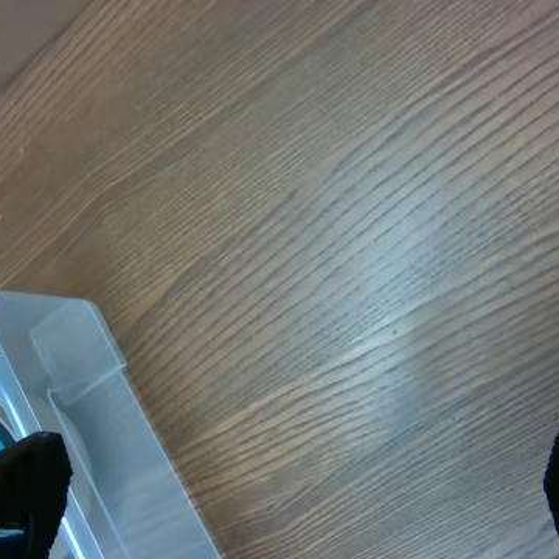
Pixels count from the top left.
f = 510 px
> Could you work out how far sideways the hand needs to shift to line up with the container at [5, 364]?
Left 0.178m.
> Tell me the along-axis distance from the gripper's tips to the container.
0.179m.
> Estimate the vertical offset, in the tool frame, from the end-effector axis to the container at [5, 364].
Down 0.101m.
